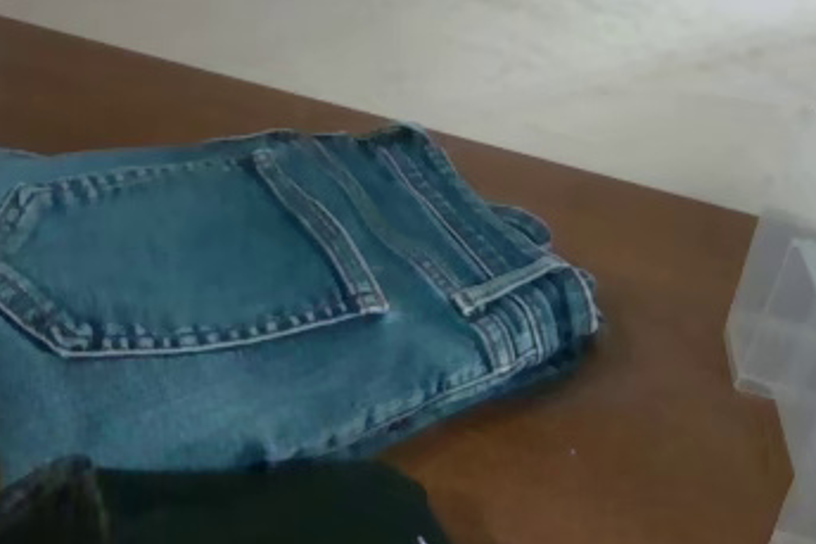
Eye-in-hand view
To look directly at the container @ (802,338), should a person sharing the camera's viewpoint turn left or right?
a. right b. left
a. right
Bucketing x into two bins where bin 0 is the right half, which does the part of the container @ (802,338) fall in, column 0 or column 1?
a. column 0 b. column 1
a. column 0
